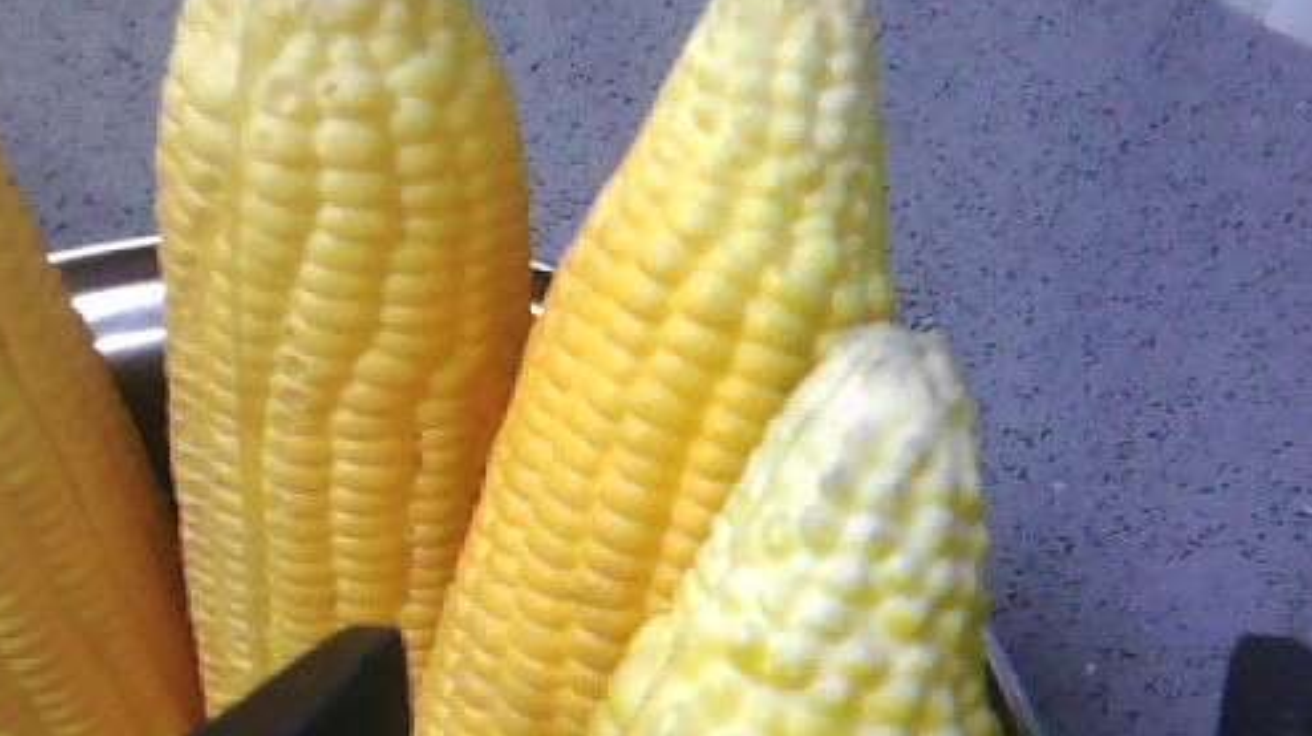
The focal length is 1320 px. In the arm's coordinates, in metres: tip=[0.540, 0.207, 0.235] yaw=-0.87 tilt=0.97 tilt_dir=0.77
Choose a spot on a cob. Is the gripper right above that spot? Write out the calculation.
Cob: pixel (343, 200)
Spot straight below the gripper: (825, 730)
Gap right in the image ≈ -0.054 m
Gap up in the image ≈ 0.059 m
Image right, in the arm's axes = (cos(yaw), sin(yaw)) = (cos(-0.87), sin(-0.87)) = (0.645, -0.764)
Image up, in the arm's axes = (-sin(yaw), cos(yaw)) = (0.764, 0.645)
Move = gap right * image right + gap up * image up = -0.054 * (0.645, -0.764) + 0.059 * (0.764, 0.645) = (0.010, 0.079) m
Target = tip + move = (0.540, 0.207) + (0.010, 0.079) = (0.550, 0.286) m
Distance to move = sqrt(0.010^2 + 0.079^2) = 0.080 m
Lined up (within 0.02 m)? 0.080 >= 0.02, so no
